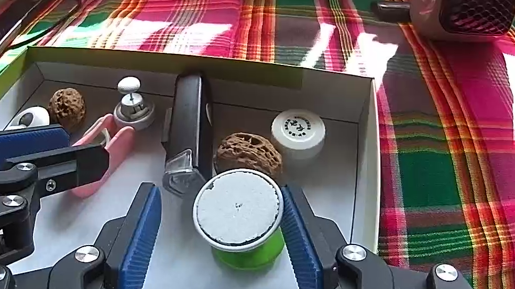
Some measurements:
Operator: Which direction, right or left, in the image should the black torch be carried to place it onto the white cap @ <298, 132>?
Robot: right
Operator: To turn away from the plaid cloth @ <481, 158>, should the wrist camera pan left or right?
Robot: left
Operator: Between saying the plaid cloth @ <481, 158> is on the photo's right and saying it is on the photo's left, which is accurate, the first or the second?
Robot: the first
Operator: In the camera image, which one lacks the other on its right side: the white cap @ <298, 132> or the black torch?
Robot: the white cap
